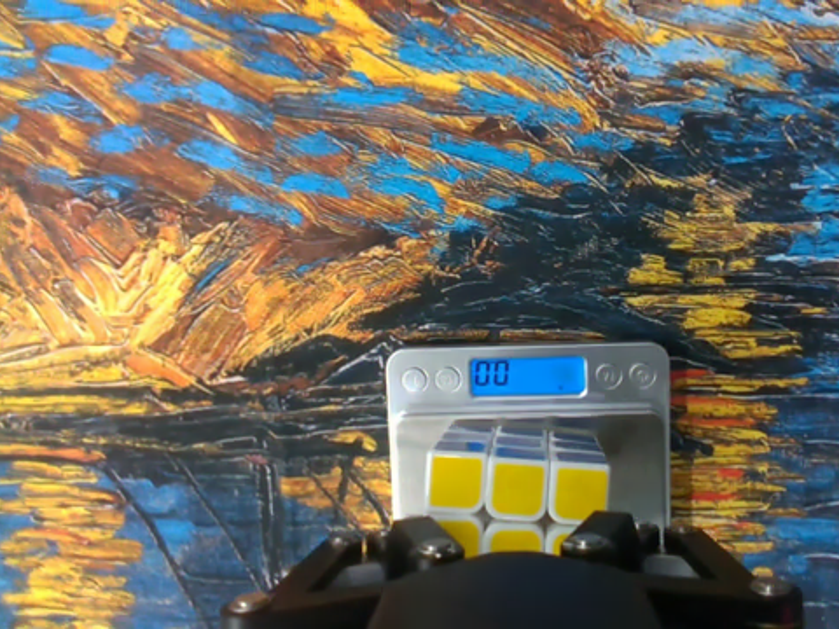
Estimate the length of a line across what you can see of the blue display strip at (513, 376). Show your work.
Actual size ≈ 4.3 cm
Opposite edges: (471, 376), (586, 376)
Apparent size = 586 − 471 = 115 px
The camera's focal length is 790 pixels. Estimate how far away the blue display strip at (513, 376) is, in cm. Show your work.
Depth = focal length × actual size / apparent size = 790 × 4.3 / 115 = 29.5 cm
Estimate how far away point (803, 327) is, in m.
0.298
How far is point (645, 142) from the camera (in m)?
0.290
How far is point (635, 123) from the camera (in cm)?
28.9
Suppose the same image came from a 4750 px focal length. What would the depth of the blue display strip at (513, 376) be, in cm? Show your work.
Depth = focal length × actual size / apparent size = 4750 × 4.3 / 115 = 177.6 cm
